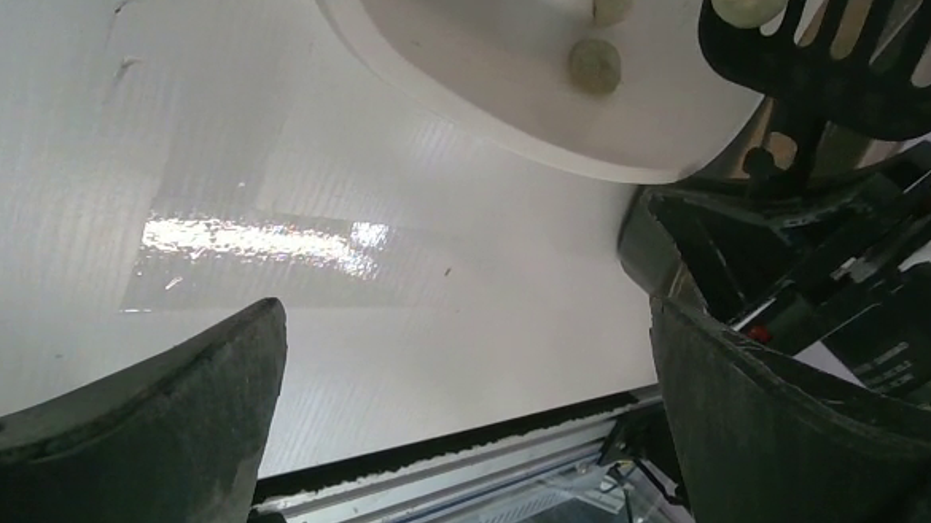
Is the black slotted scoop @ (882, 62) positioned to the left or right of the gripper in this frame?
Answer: Right
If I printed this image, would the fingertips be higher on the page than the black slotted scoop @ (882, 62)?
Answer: No
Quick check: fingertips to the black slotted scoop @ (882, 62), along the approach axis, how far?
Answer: Around 4.2 in
